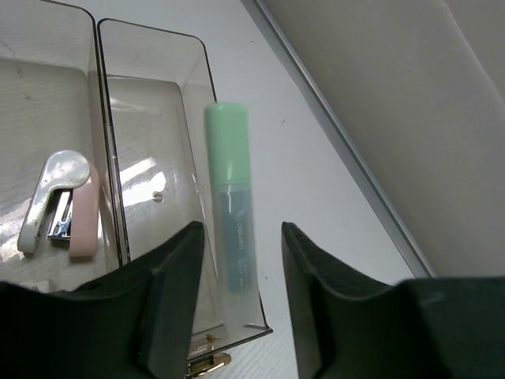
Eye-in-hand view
The small pink stapler at 69,177 appears at a camera distance of 19.3 centimetres.
To grasp the small pink stapler at 69,177, the jaws have to slide left.
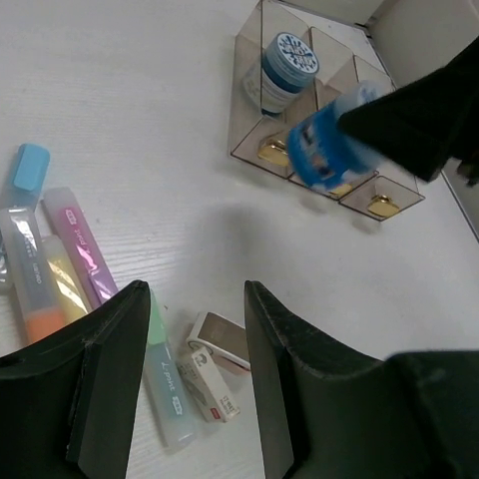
The eraser at 223,336 appears at a camera distance of 29.7 centimetres.
To grasp the purple highlighter at 65,214, the jaws have to slide left.
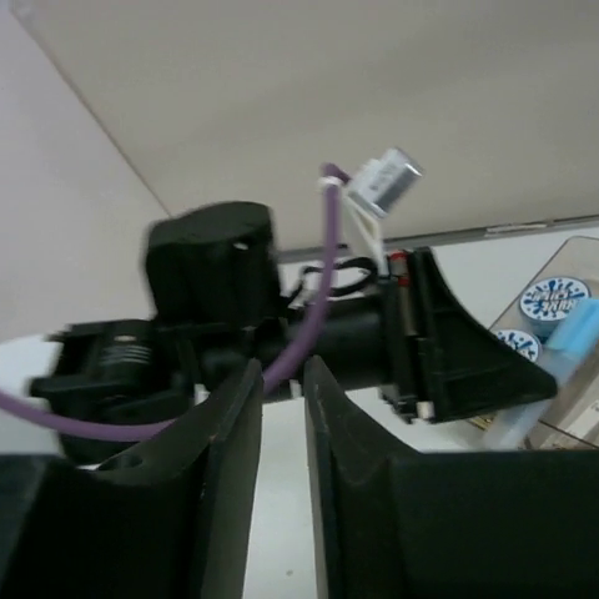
The blue-capped highlighter at 574,340 appears at a camera distance of 29.9 centimetres.
To grasp the blue-capped highlighter at 574,340, the jaws have to slide right.
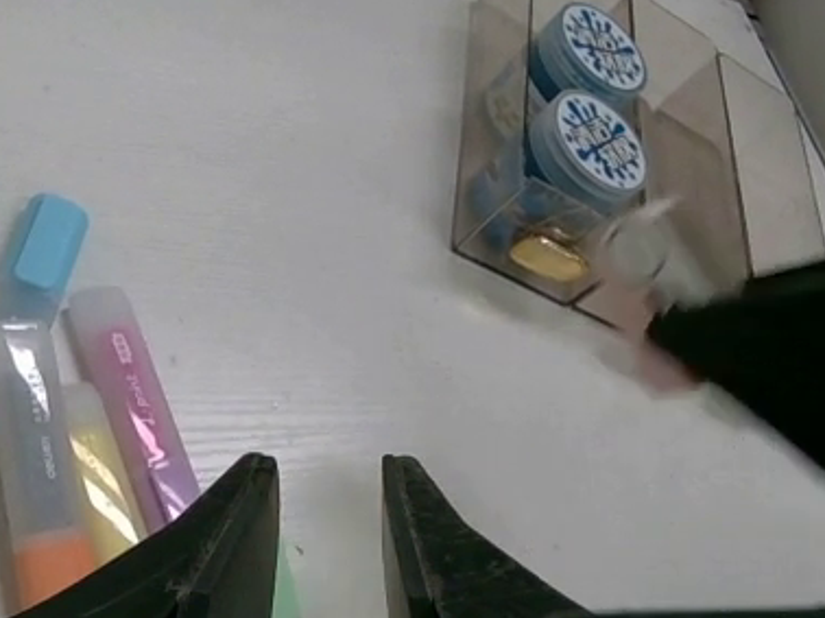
The purple highlighter at 116,359 appears at a camera distance of 31.4 centimetres.
To grasp the purple highlighter at 116,359, the jaws have to slide left.
